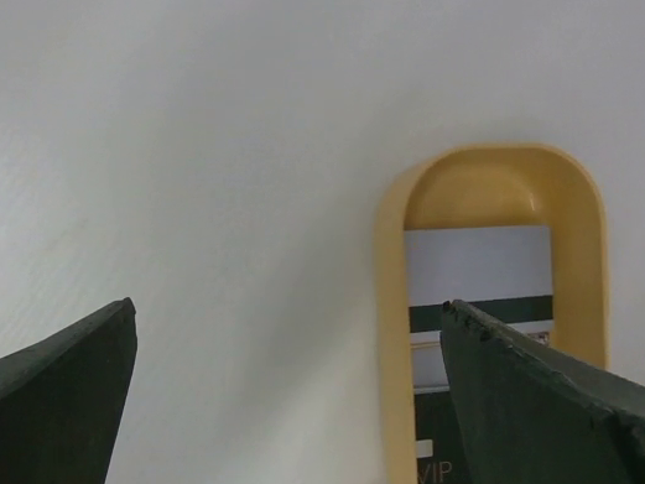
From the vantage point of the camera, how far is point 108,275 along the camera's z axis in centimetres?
24.0

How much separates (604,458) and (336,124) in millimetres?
214

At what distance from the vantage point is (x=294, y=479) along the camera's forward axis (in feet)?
0.855

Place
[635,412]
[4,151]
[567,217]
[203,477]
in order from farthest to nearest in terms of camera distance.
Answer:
[567,217], [203,477], [4,151], [635,412]

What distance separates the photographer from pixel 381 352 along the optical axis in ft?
0.864

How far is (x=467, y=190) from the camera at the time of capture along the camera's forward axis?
0.907 ft

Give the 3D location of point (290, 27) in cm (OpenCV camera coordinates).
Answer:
(-1.6, -10.4, 26.1)

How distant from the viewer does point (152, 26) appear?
0.805 ft

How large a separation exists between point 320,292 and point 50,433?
17.8 cm

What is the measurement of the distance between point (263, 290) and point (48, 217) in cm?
10.3

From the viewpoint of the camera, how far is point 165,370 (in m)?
0.246

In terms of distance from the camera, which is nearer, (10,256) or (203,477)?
(10,256)

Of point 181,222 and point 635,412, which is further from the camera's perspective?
point 181,222

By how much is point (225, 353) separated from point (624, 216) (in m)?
0.230

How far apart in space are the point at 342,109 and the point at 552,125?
0.386 feet

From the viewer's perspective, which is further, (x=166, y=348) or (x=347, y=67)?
(x=347, y=67)

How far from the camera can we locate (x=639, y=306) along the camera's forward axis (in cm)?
30.8

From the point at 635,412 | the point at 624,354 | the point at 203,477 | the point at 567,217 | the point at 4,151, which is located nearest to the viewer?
the point at 635,412

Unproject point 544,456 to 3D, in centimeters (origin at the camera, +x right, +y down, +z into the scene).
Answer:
(3.7, 3.6, 9.0)

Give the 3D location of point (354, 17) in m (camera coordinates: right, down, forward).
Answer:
(0.016, -0.112, 0.269)

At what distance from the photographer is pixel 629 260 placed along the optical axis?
12.09 inches

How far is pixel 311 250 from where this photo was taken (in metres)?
0.263

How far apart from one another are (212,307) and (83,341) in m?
0.144
